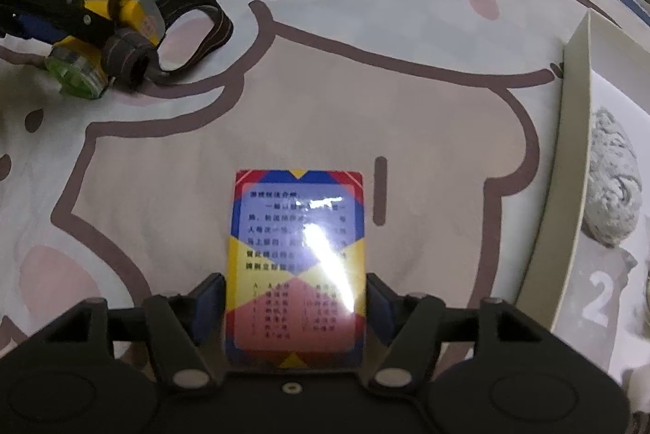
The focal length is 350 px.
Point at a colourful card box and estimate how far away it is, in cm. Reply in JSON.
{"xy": [297, 235], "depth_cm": 12.9}
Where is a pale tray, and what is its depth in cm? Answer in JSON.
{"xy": [574, 150], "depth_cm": 14.2}
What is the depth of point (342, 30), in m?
0.206
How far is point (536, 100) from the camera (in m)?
0.187
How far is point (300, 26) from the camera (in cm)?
20.8
